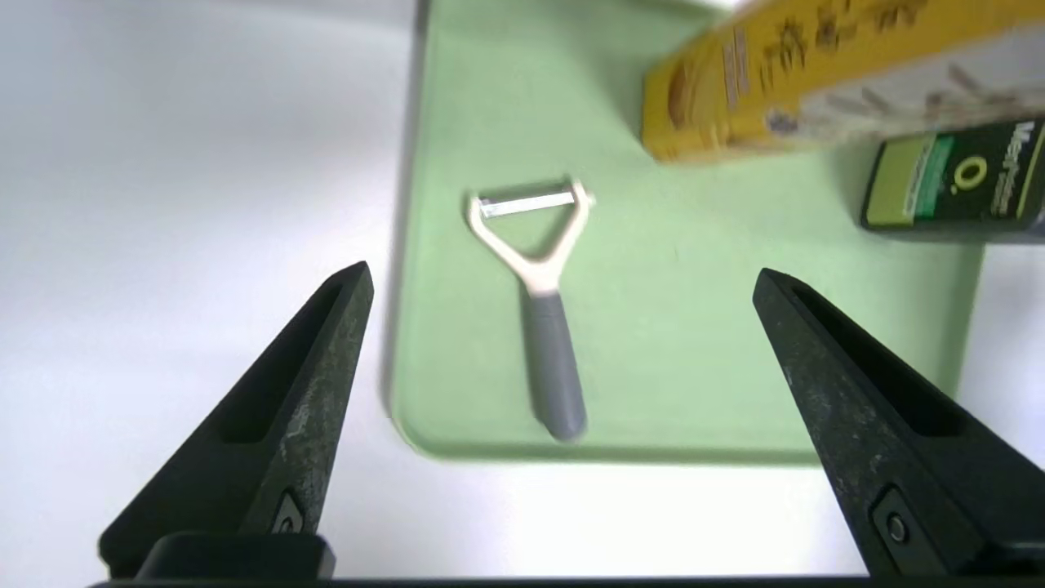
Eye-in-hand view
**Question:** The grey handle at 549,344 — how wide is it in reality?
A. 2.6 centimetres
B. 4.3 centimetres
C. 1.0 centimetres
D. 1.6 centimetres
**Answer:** A

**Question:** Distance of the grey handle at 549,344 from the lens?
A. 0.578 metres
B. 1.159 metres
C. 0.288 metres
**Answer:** C

